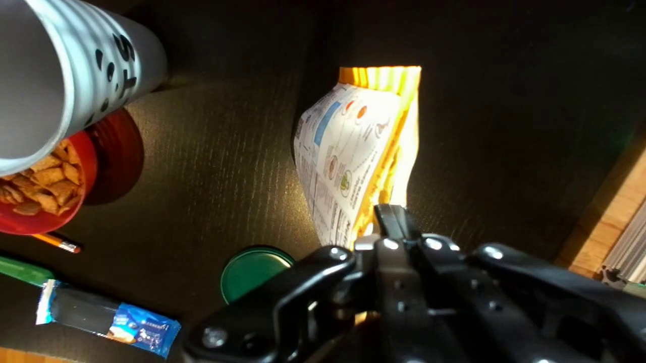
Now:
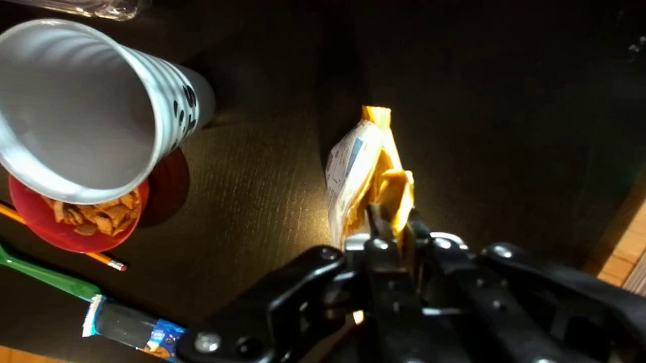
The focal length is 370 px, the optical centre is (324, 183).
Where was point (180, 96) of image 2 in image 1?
[109, 45]
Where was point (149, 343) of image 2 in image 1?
[112, 328]
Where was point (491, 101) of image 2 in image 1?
[477, 56]
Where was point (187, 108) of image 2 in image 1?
[120, 61]
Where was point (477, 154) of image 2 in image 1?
[461, 116]
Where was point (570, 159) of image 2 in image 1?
[559, 120]
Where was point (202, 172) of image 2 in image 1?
[157, 141]
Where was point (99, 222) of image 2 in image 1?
[41, 200]
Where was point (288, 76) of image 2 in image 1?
[249, 29]
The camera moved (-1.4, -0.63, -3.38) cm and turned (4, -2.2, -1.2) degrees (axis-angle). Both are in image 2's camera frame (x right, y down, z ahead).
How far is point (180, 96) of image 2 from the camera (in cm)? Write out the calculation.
Match in image 1: (109, 45)
Lens distortion: small
Without the rotation = (109, 45) rotated by (-4, 2.2, 1.2) degrees = (135, 72)
Parallax in x = 135 - 180 = -45 px
Pixels from centre = 135 - 324 = -189 px
Depth = (focal length * move right - pixels from centre * move ahead) / parallax = (370 * (-1.4) - (-189) * (-3.38)) / (-45) = (-518 - 638.82) / (-45) = -1156.82 / (-45) = 25.7 cm
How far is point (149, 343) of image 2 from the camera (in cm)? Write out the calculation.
Match in image 1: (112, 328)
Lens distortion: small
Without the rotation = (112, 328) rotated by (-4, 2.2, 1.2) degrees = (121, 351)
Parallax in x = 121 - 149 = -28 px
Pixels from centre = 121 - 324 = -203 px
Depth = (focal length * move right - pixels from centre * move ahead) / parallax = (370 * (-1.4) - (-203) * (-3.38)) / (-28) = (-518 - 686.14) / (-28) = -1204.14 / (-28) = 43.0 cm
